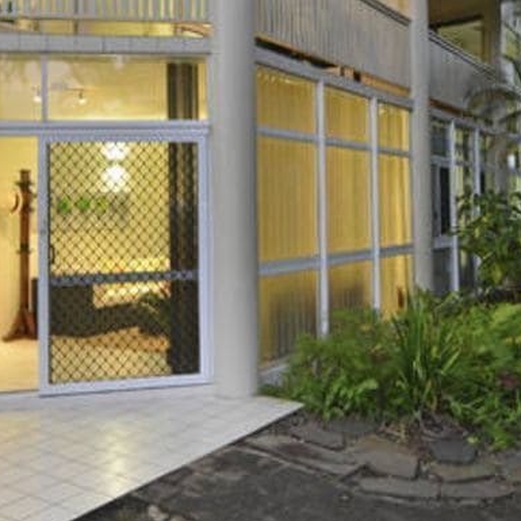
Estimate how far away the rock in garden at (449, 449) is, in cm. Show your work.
Edge pixels: (427, 449), (477, 452)
True span ≈ 33.7 cm
Span in the image = sqrt((477 - 427)^2 + (452 - 449)^2) = 50 px
Focal length ≈ 650 px
Distance = focal length * true span / span in the image = 650 * 33.7 / 50 = 438.1 cm
